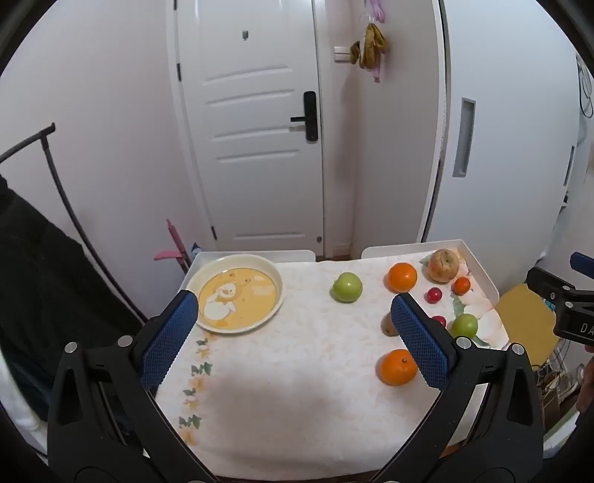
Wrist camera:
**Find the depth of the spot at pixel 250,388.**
27.5cm

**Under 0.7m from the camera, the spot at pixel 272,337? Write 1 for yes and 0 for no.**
1

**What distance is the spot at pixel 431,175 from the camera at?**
45.8cm

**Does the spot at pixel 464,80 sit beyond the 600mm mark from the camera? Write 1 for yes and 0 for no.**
0

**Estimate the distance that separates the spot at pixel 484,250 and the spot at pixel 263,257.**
73.9cm

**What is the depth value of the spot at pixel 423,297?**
39.0cm

